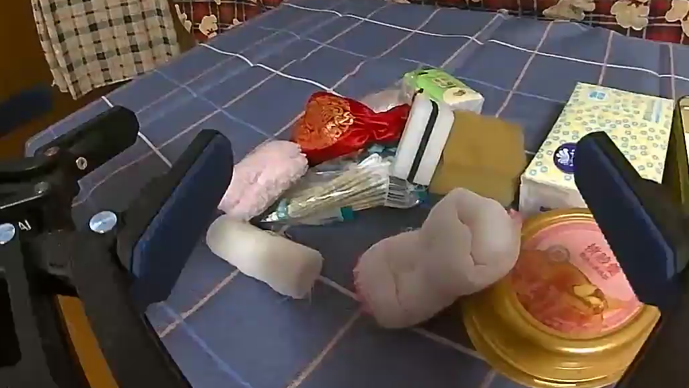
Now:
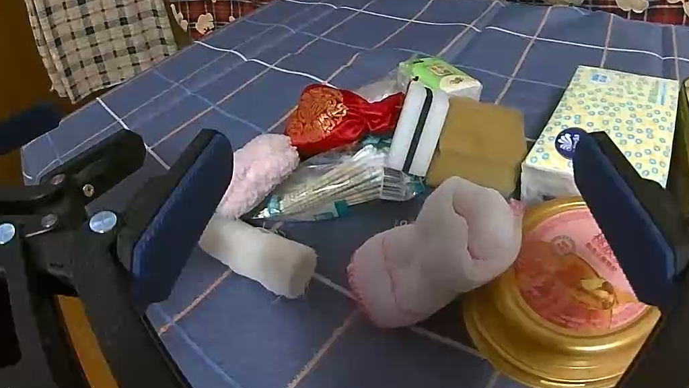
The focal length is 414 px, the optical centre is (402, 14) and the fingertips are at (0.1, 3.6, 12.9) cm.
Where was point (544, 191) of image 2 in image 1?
[542, 203]
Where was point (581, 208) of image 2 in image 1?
[576, 219]
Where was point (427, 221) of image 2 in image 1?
[432, 228]
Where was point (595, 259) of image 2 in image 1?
[588, 267]
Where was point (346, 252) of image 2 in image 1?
[352, 256]
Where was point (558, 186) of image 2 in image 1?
[555, 198]
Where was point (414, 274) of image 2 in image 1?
[418, 278]
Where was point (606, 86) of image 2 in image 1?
[603, 103]
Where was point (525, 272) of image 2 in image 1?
[521, 278]
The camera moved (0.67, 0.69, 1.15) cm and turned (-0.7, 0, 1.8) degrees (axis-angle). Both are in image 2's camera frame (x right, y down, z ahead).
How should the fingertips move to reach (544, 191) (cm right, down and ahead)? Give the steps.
In image 1: (542, 203)
Lens distortion: too large to triangulate
Estimated depth ≈ 23.7 cm
Right of the camera ≈ 9.1 cm
Down from the camera ≈ 11.3 cm
Offset = (right, down, depth) - fingertips = (9.1, 11.3, 23.7) - (0.1, 3.6, 12.9) = (9.0, 7.7, 10.8) cm
Is that point where the fingertips would close? no
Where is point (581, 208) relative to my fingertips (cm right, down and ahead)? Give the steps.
In image 1: (576, 219)
Lens distortion: too large to triangulate
Estimated depth ≈ 19.0 cm
Right of the camera ≈ 9.6 cm
Down from the camera ≈ 10.4 cm
Offset = (right, down, depth) - fingertips = (9.6, 10.4, 19.0) - (0.1, 3.6, 12.9) = (9.5, 6.8, 6.1) cm
Is that point where the fingertips would close? no
